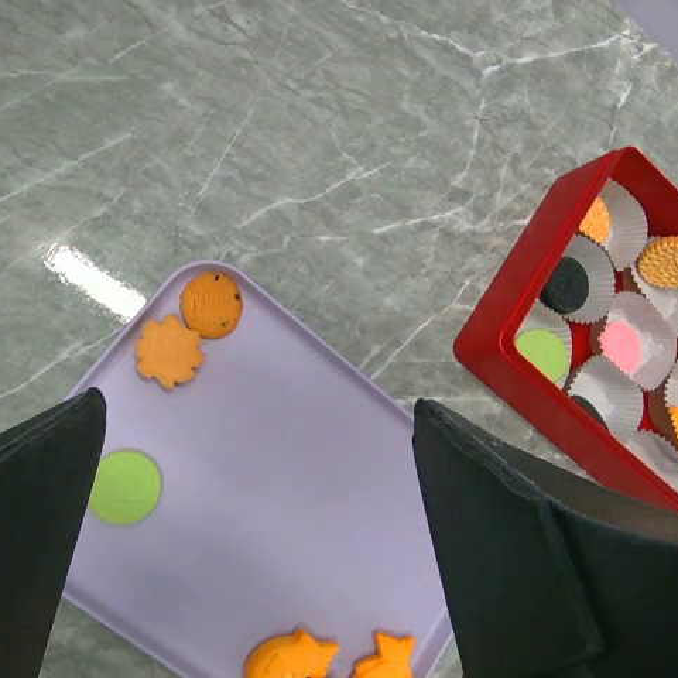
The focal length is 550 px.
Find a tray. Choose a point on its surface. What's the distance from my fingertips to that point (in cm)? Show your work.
Where the fingertips would meet: at (257, 408), depth ≈ 14.9 cm
Tray: at (288, 523), depth ≈ 36.9 cm
Forward = object depth − fingertip depth = 36.9 − 14.9 = 22.0 cm
Right of the fingertips ≈ 1.2 cm
Down from the fingertips ≈ 10.3 cm
Distance = √(forward² + right² + down²) = √(22.0² + 1.2² + 10.3²) = 24.3 cm
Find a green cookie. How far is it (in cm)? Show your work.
Position in the image: (126, 495)
Edges: (119, 523), (135, 450)
Size in pixels = √((135 − 119)² + (523 − 450)²) = 75 px
True size ≈ 4.5 cm
Distance = focal length × true size ÷ size in pixels = 550 × 4.5 ÷ 75 = 33.0 cm
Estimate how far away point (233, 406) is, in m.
0.366
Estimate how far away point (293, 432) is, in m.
0.376
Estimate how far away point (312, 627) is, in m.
0.367
